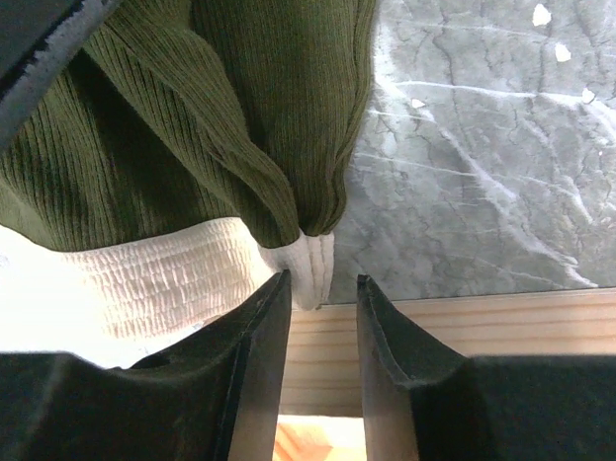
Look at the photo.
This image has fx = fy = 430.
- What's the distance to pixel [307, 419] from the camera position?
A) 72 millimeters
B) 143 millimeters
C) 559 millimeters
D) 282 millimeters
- B
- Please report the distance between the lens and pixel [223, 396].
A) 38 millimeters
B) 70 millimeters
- B
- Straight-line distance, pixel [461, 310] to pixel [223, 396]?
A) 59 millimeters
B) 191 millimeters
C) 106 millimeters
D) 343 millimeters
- C
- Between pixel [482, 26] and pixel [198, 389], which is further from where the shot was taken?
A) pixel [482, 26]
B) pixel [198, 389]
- A
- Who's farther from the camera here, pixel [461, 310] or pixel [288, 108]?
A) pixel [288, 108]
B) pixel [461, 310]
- B
